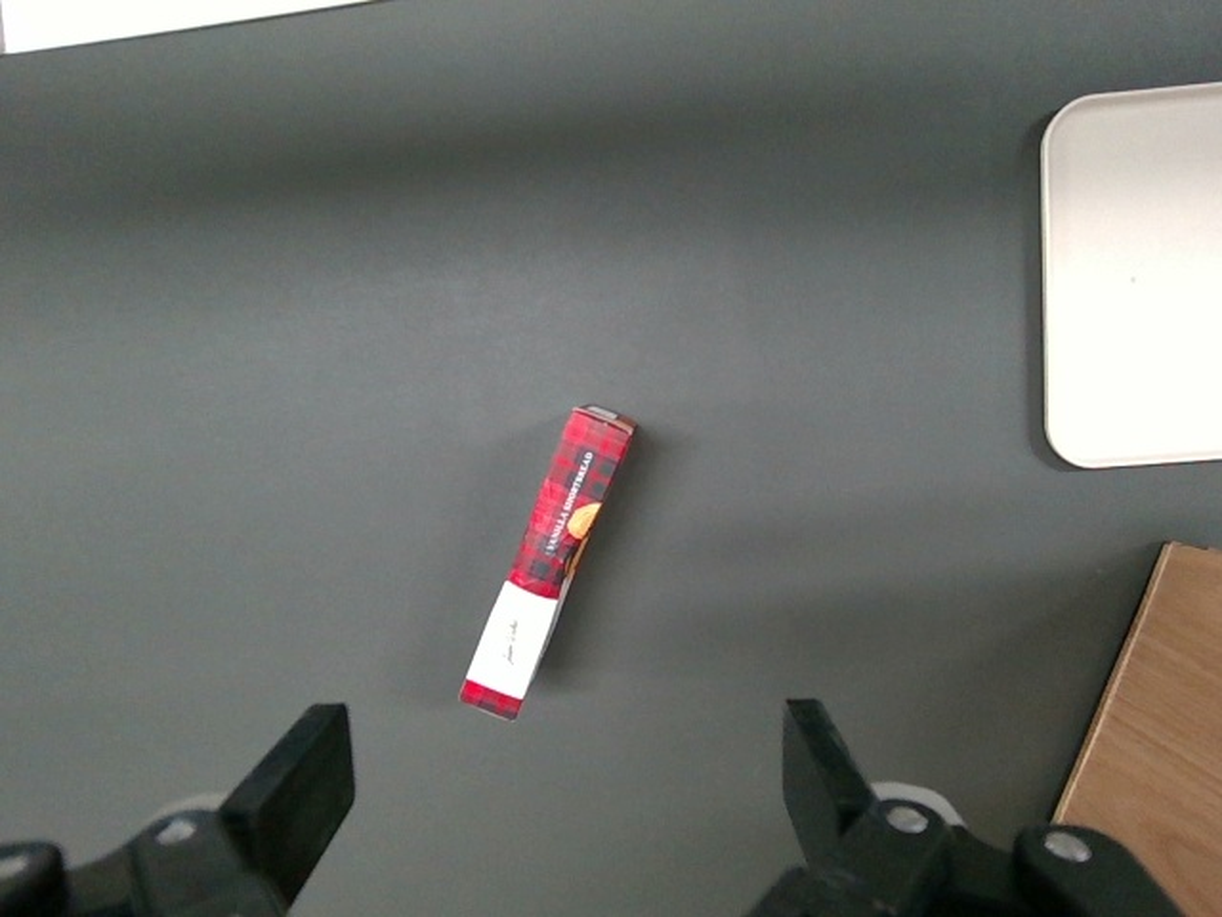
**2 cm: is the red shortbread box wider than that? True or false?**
True

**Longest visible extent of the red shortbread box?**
21.6 cm

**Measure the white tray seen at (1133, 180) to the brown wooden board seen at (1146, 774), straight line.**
40.9 cm

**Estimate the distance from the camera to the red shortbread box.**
47.0 cm

